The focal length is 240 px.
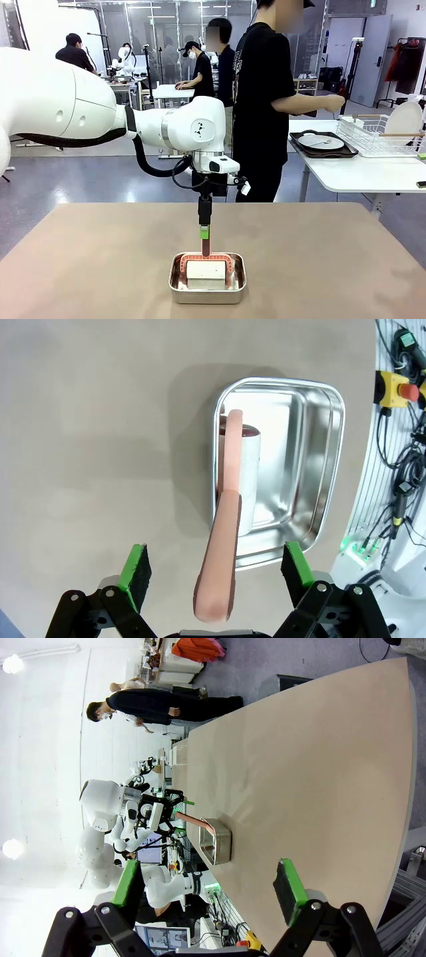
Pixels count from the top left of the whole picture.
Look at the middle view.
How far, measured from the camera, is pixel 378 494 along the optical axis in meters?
0.578

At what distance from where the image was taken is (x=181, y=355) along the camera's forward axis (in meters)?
0.192

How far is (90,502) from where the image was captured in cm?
22.3

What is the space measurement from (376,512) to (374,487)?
11.0 centimetres

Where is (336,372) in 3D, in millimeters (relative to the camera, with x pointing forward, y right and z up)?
(237, 146, 130)

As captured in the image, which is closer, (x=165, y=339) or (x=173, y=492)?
(x=165, y=339)

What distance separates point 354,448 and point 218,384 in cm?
20.8

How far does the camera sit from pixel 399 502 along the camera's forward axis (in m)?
0.570

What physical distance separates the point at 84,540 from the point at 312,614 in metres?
0.242

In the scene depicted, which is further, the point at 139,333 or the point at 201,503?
the point at 201,503

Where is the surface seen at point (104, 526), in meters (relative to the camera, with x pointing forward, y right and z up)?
(0.238, -0.115, -0.047)

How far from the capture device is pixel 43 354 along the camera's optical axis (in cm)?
15.4

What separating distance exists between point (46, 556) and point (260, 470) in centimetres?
27.2

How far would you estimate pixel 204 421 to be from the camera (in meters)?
0.223

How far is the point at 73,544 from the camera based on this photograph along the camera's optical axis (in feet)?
0.774

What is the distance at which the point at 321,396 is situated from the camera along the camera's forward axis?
0.205 metres

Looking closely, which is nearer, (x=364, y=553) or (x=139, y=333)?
(x=139, y=333)
